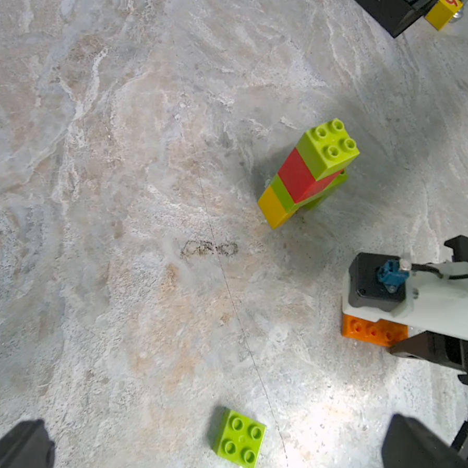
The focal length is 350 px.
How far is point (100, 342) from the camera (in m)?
0.29
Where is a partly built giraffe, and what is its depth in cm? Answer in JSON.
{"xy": [308, 177], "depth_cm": 27.9}
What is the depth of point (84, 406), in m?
0.28
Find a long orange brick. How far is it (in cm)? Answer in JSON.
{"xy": [370, 332], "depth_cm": 33.0}
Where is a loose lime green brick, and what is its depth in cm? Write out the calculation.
Pixel: (240, 439)
Edges: (217, 433), (261, 446)
Size in pixels = √((261 − 217)² + (446 − 433)²) = 46 px
Real size ≈ 3.6 cm
Distance = focal length × real size ÷ size in pixels = 350 × 3.6 ÷ 46 = 27.4 cm
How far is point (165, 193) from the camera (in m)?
0.34
